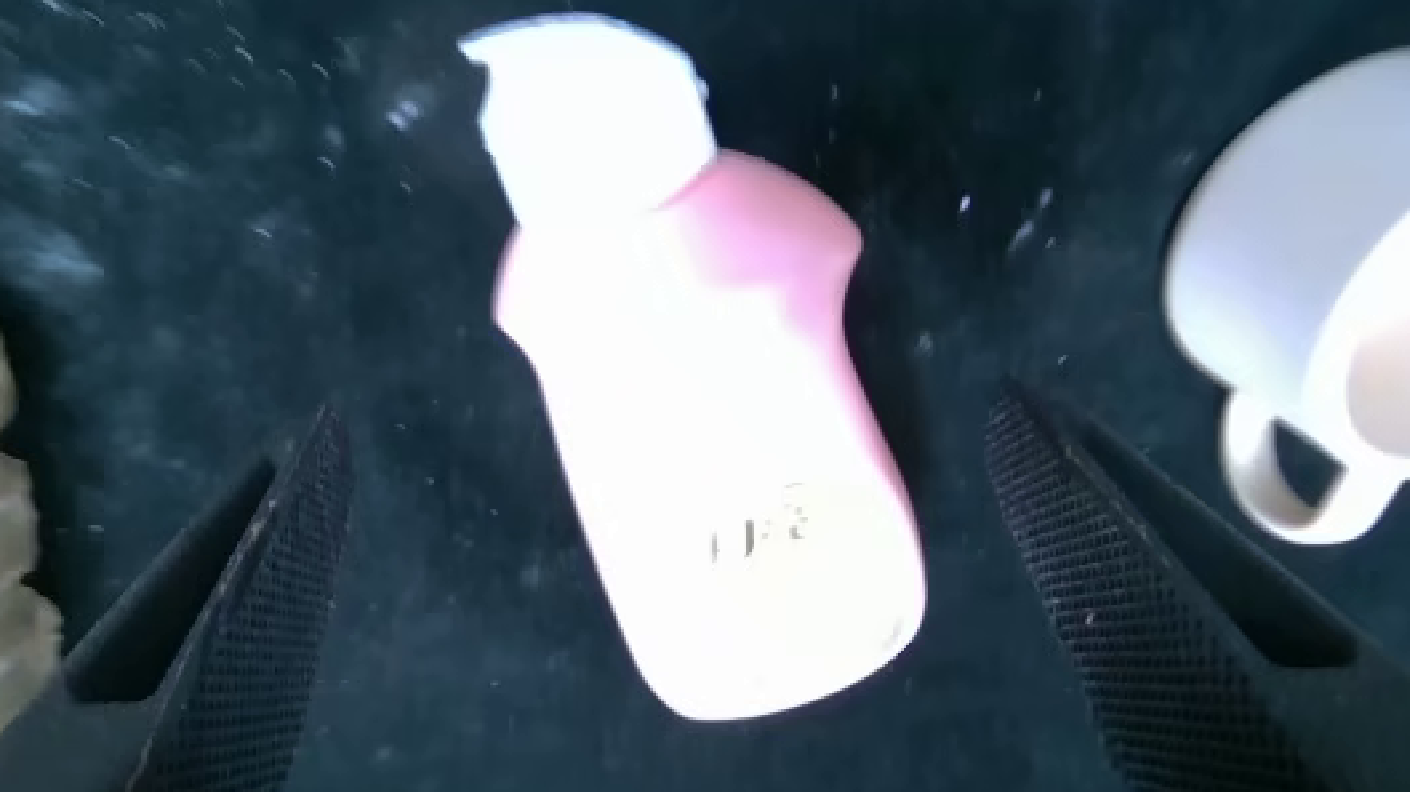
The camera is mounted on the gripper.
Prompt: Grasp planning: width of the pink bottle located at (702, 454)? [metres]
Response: 0.044

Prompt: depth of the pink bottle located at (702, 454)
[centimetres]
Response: 12.7

